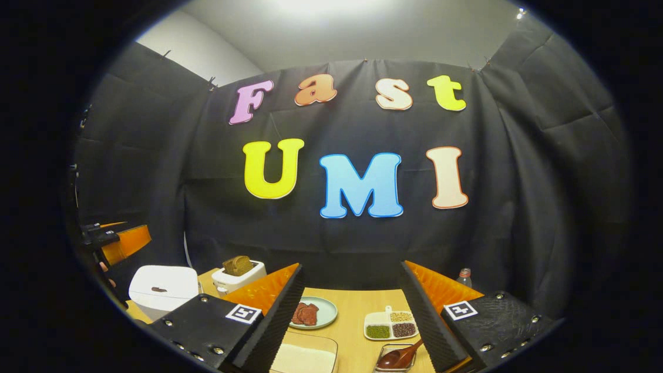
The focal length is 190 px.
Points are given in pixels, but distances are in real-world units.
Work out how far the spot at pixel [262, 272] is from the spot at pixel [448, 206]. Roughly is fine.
approximately 0.77 m
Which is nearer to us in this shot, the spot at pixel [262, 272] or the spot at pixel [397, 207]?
the spot at pixel [262, 272]
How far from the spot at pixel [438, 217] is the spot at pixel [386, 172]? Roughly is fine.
approximately 0.30 m
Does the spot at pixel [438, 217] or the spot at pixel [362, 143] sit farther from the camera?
the spot at pixel [362, 143]
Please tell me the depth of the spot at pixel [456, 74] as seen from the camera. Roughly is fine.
approximately 0.81 m
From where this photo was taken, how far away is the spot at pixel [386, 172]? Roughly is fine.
approximately 0.74 m
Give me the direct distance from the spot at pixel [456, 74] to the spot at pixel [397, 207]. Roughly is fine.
approximately 1.07 m
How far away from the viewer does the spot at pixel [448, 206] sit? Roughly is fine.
approximately 0.65 m
